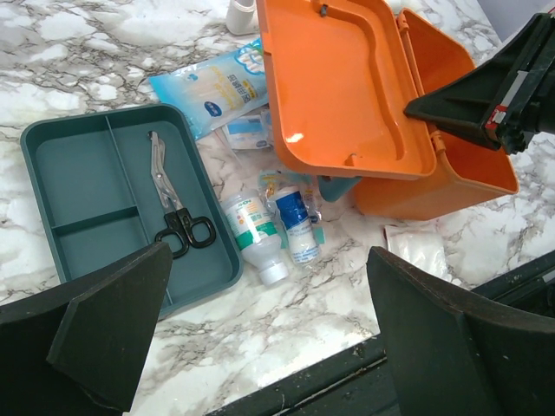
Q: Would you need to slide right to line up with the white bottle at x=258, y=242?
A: no
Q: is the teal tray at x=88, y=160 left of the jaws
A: yes
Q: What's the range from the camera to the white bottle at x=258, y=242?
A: 342 mm, roughly.
